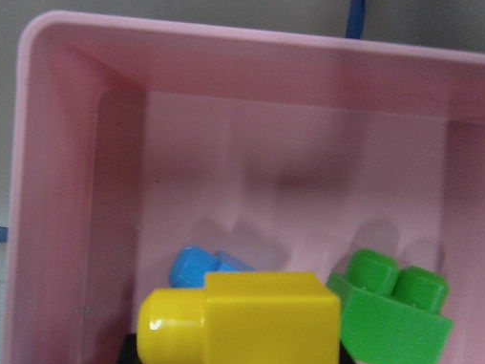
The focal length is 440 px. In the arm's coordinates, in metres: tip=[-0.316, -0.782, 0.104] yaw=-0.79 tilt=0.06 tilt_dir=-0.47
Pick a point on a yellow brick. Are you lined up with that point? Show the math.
Yellow brick: at (247, 344)
Spot straight below the gripper: (236, 351)
Error right in the picture: about 0.001 m
Error up in the picture: about 0.015 m
Picture right, in the arm's axes = (cos(yaw), sin(yaw)) = (cos(-0.79), sin(-0.79)) = (0.704, -0.710)
Picture up, in the arm's axes = (-sin(yaw), cos(yaw)) = (0.710, 0.704)
Move = error right * picture right + error up * picture up = 0.001 * (0.704, -0.710) + 0.015 * (0.710, 0.704) = (0.011, 0.010) m
New position = tip + move = (-0.316, -0.782) + (0.011, 0.010) = (-0.305, -0.772) m
Distance to move = sqrt(0.011^2 + 0.010^2) = 0.015 m
Lined up (within 0.02 m)? 0.015 < 0.02, so yes
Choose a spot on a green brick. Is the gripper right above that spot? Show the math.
Green brick: at (390, 315)
Spot straight below the gripper: (236, 351)
Error right in the picture: about 0.092 m
Error up in the picture: about -0.015 m (as if seen from straight overhead; perspective puts the point's pixel above the landing spot)
Picture right, in the arm's axes = (cos(yaw), sin(yaw)) = (cos(-0.79), sin(-0.79)) = (0.704, -0.710)
Picture up, in the arm's axes = (-sin(yaw), cos(yaw)) = (0.710, 0.704)
Move = error right * picture right + error up * picture up = 0.092 * (0.704, -0.710) + (-0.015) * (0.710, 0.704) = (0.054, -0.076) m
New position = tip + move = (-0.316, -0.782) + (0.054, -0.076) = (-0.262, -0.858) m
Distance to move = sqrt(0.054^2 + (-0.076)^2) = 0.093 m
Lined up (within 0.02 m)? 0.093 >= 0.02, so no
